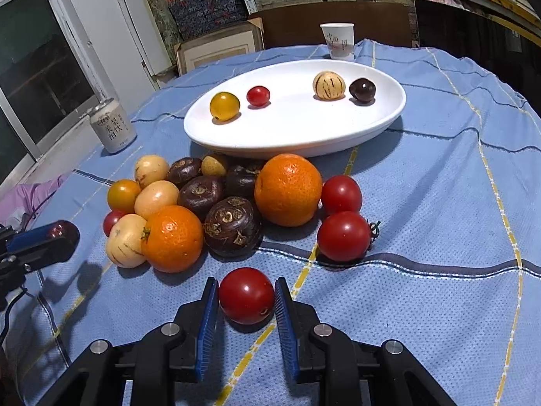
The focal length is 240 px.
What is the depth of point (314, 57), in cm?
44.0
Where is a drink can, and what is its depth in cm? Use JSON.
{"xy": [109, 121], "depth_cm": 32.6}
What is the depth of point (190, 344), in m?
0.074
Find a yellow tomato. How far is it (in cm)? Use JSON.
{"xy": [224, 103], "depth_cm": 26.0}
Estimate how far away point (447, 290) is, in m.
0.098
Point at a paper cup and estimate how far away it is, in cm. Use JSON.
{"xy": [339, 34], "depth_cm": 34.3}
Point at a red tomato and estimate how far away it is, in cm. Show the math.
Pixel: (245, 291)
Edges: (246, 267), (246, 324)
Span in pixels = 324 − 267 = 57 px
Physical span ≈ 2.9 cm
Distance = focal length × physical span ÷ span in pixels = 240 × 2.9 ÷ 57 = 12.2 cm
